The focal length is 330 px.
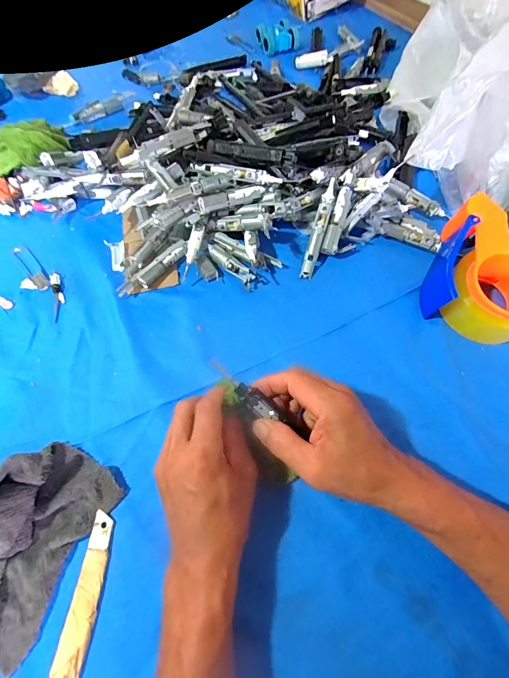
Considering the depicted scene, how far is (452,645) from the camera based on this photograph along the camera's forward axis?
0.837 ft

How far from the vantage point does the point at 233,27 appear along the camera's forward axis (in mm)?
737

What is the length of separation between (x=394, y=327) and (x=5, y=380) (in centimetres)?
44.7

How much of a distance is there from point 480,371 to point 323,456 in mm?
225

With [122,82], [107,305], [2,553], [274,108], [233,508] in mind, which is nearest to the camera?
[233,508]

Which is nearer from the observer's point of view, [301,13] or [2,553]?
[2,553]

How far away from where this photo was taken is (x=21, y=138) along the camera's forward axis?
0.486m

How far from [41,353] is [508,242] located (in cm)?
55.0

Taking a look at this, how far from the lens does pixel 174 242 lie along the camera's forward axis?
444 mm

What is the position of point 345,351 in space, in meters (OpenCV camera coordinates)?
(0.105, 0.015, 0.375)

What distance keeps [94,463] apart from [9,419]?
113 mm

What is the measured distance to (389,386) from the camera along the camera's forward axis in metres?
0.354

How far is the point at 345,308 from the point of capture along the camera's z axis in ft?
1.307

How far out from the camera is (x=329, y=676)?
0.825ft

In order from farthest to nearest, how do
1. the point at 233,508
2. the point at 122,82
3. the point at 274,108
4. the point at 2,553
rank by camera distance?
the point at 122,82
the point at 274,108
the point at 2,553
the point at 233,508

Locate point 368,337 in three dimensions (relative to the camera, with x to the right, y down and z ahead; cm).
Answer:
(13.3, -0.2, 38.0)

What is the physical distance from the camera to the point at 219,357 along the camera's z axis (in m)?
0.377

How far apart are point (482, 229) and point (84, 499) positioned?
51.9 cm

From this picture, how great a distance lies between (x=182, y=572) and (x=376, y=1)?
1.149 meters

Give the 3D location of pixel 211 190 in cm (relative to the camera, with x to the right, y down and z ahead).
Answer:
(-5.5, -19.0, 41.6)

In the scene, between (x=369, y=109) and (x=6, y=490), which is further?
(x=369, y=109)

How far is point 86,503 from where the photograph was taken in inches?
11.84

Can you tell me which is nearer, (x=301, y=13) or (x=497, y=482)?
(x=497, y=482)
